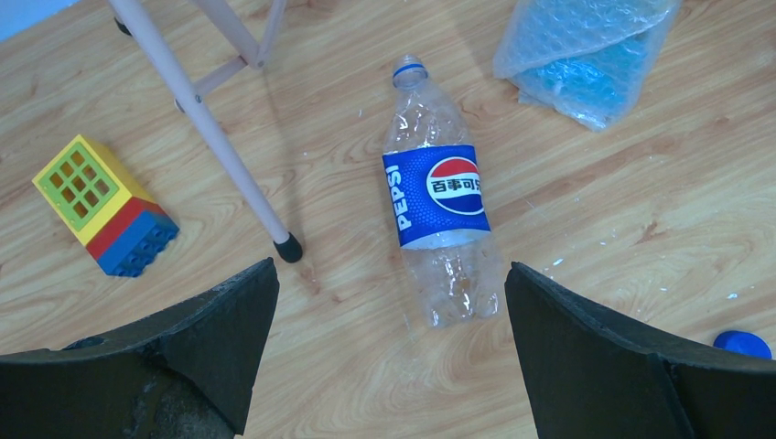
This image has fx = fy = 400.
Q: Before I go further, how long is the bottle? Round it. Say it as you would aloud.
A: Twenty-two centimetres
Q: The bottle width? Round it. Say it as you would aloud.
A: Seven centimetres
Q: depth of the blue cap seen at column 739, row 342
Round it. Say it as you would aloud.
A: Twenty-eight centimetres
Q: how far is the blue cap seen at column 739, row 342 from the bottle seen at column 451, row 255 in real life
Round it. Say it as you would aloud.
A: Twenty-one centimetres
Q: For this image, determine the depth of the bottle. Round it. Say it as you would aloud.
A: Twenty-nine centimetres
